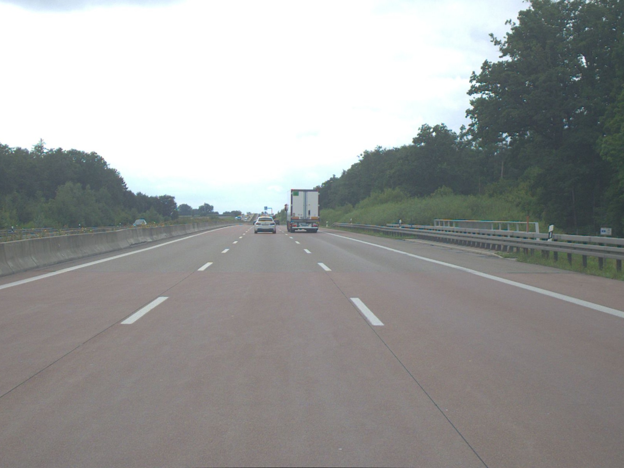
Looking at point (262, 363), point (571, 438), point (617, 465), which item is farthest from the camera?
point (262, 363)

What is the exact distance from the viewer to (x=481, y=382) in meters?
12.3

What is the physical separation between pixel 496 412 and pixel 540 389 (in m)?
1.66

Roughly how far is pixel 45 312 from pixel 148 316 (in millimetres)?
1895

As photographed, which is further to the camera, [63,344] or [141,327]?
[141,327]

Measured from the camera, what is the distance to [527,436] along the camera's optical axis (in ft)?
30.6

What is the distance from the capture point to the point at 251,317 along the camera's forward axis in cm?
1990

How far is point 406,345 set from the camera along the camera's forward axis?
1570 cm

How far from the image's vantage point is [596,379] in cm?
1262

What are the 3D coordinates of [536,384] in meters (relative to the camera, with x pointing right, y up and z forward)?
(2.07, -1.37, 12.33)

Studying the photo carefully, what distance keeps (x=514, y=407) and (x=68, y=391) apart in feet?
12.5

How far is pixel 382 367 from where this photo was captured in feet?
44.4

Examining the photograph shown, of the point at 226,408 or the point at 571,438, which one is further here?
the point at 226,408

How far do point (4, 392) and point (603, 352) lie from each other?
23.0 feet

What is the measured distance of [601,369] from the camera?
44.3 feet

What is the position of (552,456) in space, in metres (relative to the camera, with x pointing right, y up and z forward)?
(1.55, -1.43, 8.65)

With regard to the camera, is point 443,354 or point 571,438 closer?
point 571,438

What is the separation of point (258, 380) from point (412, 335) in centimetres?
496

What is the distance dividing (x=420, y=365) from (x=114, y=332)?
4.94 meters

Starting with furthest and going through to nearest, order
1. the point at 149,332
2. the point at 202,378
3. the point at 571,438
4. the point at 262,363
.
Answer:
the point at 149,332, the point at 262,363, the point at 202,378, the point at 571,438

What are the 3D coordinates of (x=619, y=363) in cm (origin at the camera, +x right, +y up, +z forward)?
(321, -134, 1400)

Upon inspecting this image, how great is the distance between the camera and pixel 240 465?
27.1 feet

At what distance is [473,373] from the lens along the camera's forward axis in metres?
13.1
